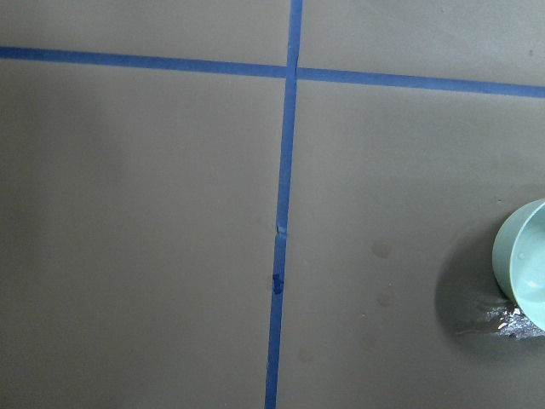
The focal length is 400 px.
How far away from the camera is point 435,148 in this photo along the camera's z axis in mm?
338

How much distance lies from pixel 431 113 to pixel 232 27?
0.180m

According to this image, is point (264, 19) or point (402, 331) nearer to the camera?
point (264, 19)

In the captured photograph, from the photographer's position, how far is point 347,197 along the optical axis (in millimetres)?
337

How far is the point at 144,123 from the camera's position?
32.6cm

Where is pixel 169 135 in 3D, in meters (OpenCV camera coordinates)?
(-0.085, -0.059, 0.328)

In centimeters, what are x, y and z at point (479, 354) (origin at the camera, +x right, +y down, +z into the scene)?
(18.3, 13.1, 35.0)

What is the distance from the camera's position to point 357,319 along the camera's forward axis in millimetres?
345

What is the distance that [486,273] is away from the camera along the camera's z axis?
346mm

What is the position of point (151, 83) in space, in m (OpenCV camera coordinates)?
(-0.100, -0.101, 0.324)

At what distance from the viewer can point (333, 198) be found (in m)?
0.337

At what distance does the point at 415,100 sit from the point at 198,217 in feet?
0.679

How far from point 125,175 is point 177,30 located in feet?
0.412

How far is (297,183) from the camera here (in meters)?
0.335

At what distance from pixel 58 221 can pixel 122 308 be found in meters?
0.089

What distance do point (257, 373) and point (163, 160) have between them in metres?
0.200

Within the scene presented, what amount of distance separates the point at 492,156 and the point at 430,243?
0.300 ft

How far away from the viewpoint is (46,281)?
13.04 inches

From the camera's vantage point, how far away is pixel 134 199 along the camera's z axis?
0.330 metres
